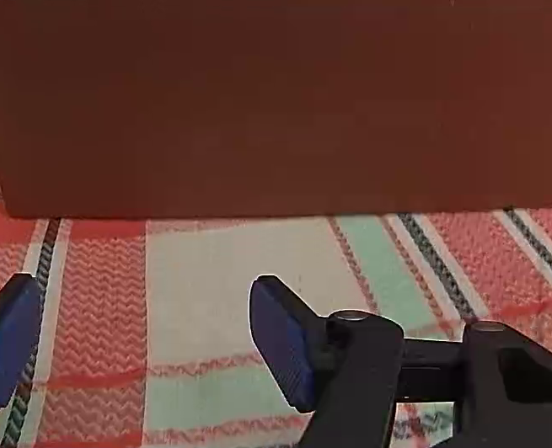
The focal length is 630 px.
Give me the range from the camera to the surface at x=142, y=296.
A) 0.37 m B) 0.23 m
B

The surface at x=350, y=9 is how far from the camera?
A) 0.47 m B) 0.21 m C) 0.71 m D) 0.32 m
B

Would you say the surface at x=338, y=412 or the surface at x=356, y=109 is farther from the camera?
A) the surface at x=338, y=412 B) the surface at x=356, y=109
B

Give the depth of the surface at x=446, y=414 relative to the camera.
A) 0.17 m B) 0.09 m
A

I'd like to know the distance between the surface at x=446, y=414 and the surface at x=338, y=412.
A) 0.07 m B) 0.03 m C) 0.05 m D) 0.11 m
D

